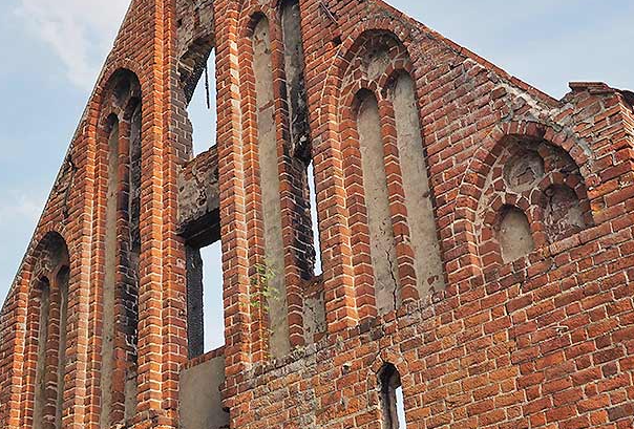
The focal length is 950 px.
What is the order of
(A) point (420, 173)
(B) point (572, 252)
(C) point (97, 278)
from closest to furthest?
(B) point (572, 252) → (A) point (420, 173) → (C) point (97, 278)

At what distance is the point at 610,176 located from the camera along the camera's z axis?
6804 millimetres

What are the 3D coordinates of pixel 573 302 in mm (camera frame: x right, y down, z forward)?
(1759, 604, 6691)

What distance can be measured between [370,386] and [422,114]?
7.65ft

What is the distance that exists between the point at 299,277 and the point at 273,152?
4.83 ft

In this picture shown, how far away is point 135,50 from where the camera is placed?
1195cm

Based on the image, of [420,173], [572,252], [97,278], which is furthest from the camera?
[97,278]

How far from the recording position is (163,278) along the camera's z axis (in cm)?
1022

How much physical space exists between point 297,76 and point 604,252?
4.21 m

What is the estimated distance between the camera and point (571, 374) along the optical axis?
6.54m

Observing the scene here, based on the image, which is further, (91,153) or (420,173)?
(91,153)

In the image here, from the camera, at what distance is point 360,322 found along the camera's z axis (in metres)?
8.01

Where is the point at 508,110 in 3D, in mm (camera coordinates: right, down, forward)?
(1502, -818, 7590)

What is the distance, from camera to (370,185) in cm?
860

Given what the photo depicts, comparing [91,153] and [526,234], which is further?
[91,153]

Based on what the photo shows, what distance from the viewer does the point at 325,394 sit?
8.01 meters

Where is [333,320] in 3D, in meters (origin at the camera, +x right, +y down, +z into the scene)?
(0.14, 0.90, 8.18)

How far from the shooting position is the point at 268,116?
9.92 metres

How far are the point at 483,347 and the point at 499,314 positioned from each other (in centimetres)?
27

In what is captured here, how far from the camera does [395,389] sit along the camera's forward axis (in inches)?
305

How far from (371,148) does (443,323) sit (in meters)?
2.05

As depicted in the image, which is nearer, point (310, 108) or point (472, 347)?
point (472, 347)

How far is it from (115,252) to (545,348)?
5905mm
